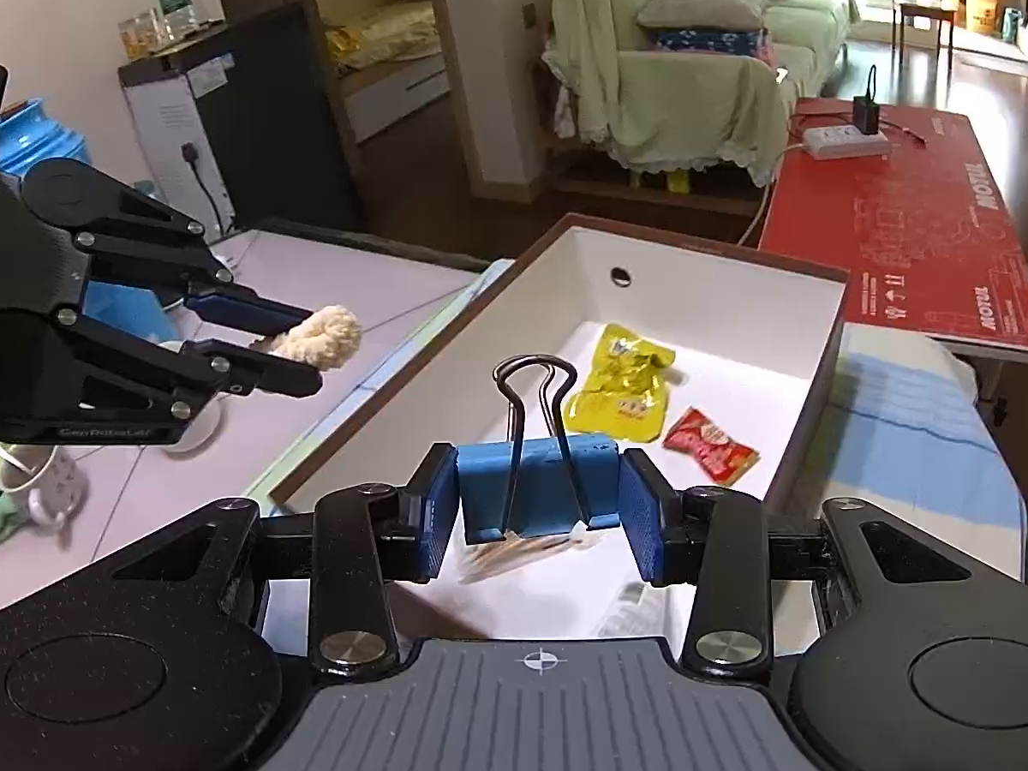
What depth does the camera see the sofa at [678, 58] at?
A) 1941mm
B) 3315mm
A
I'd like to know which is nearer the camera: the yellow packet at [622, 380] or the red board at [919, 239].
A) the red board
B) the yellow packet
B
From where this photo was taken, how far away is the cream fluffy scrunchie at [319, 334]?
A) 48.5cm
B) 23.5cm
B
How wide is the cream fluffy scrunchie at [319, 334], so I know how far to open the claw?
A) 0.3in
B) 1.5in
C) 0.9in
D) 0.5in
C
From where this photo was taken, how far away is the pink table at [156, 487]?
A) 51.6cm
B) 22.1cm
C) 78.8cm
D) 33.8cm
A
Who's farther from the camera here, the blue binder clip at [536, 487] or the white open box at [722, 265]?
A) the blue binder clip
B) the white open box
B
